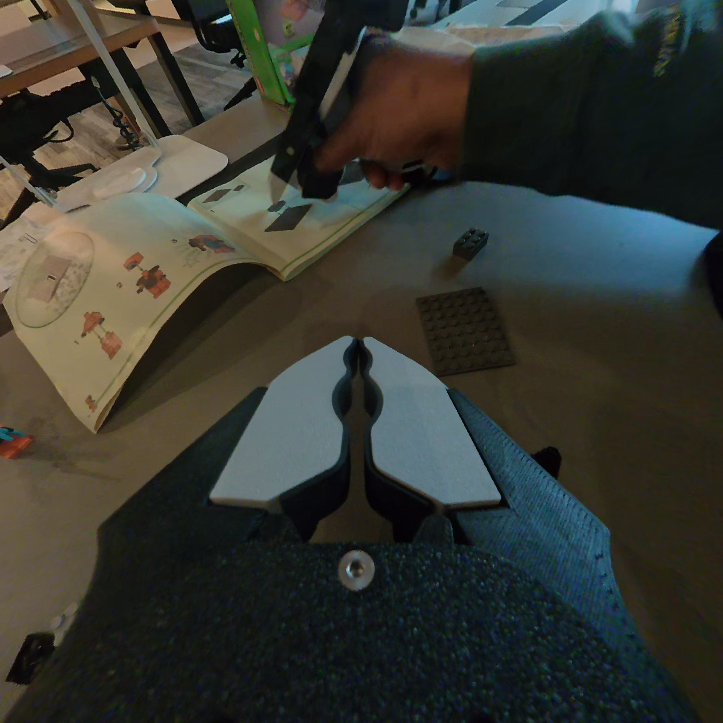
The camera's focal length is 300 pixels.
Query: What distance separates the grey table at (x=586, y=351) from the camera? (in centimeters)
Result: 18.5 cm
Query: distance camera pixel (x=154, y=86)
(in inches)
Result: 112.2 in
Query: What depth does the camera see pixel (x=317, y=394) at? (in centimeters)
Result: 9.3 cm
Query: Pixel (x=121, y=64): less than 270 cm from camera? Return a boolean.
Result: True
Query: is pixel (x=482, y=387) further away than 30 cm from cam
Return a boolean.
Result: False
